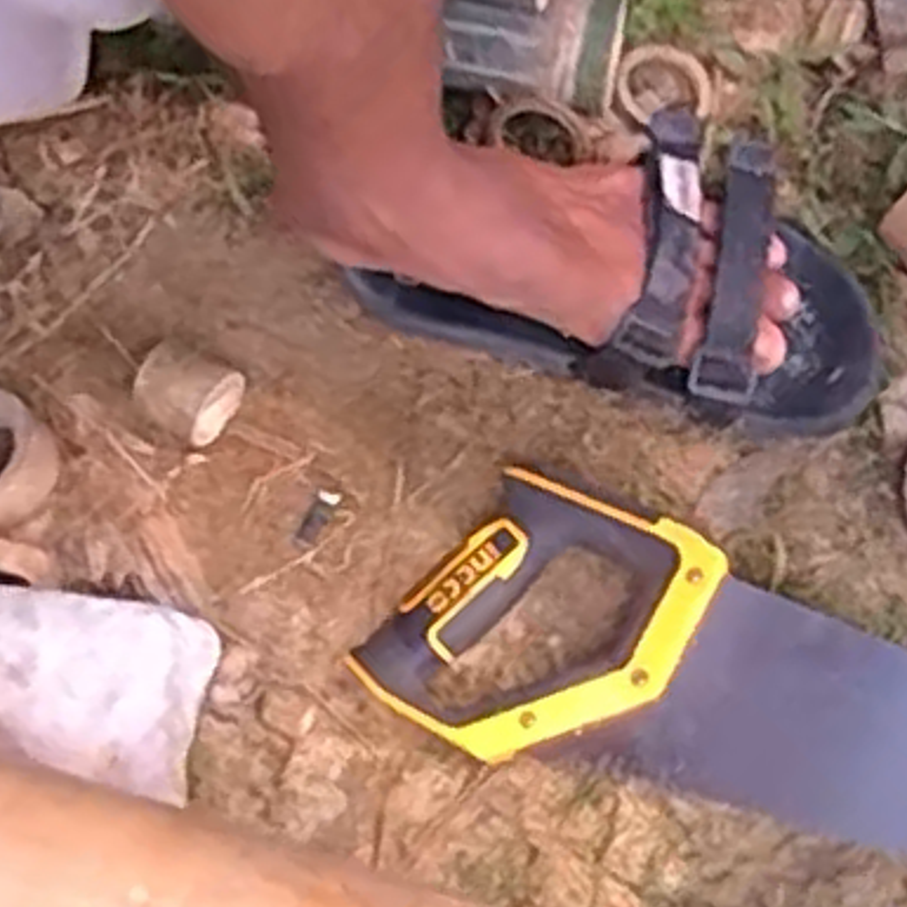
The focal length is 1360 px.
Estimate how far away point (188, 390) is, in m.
0.669
